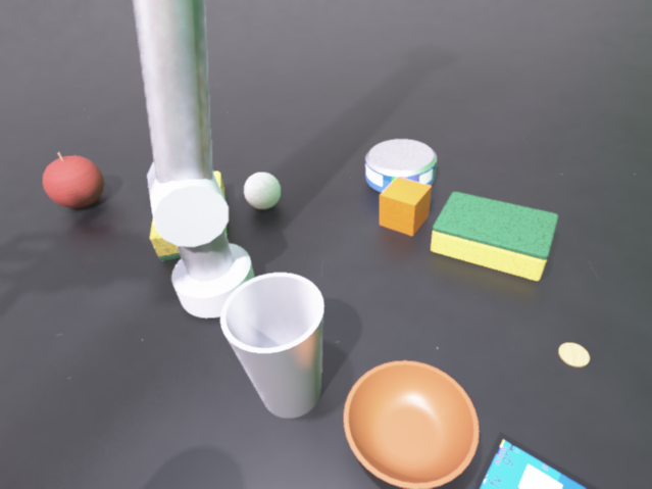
Q: Please tell me the depth of the can @ (399, 163) as seen from the camera.
A: 50.8 cm.
Q: How far back from the lens is the ball @ (262, 190)?
A: 49.0 cm.
Q: The cup @ (277, 324) and the can @ (399, 163): distance?
A: 27.0 cm.
